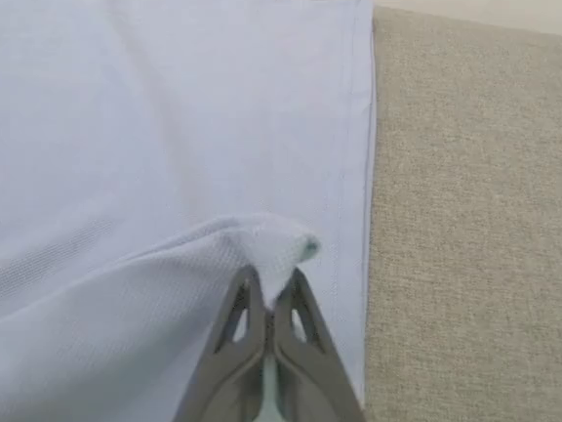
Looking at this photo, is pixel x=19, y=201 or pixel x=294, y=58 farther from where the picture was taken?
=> It would be pixel x=294, y=58.
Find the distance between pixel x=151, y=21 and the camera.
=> It's about 31.2 cm away.
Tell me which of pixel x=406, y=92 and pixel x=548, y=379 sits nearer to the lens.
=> Looks like pixel x=548, y=379.
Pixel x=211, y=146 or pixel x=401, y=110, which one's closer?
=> It looks like pixel x=211, y=146 is nearer.
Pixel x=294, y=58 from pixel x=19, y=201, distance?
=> They're about 17.7 cm apart.
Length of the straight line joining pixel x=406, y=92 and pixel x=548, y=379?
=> 17.5 cm or so.
